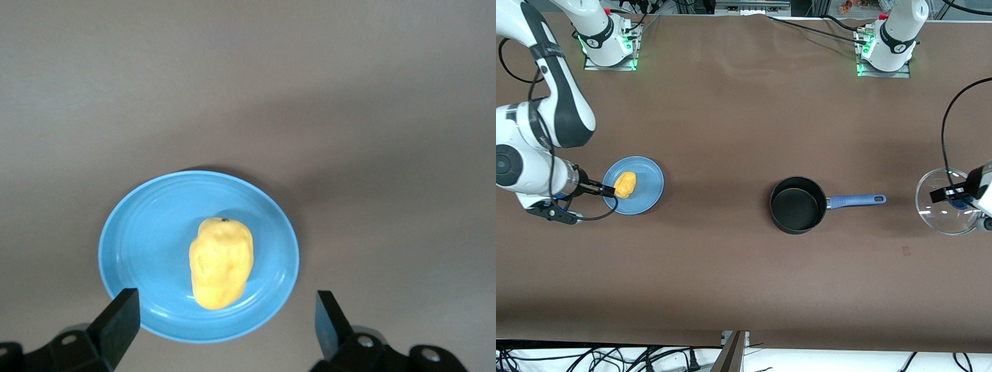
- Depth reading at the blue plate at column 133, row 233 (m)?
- 0.301 m.
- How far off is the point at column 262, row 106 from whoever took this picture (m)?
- 0.277 m.
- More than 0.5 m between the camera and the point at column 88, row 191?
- No.
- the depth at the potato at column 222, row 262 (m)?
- 0.265 m.
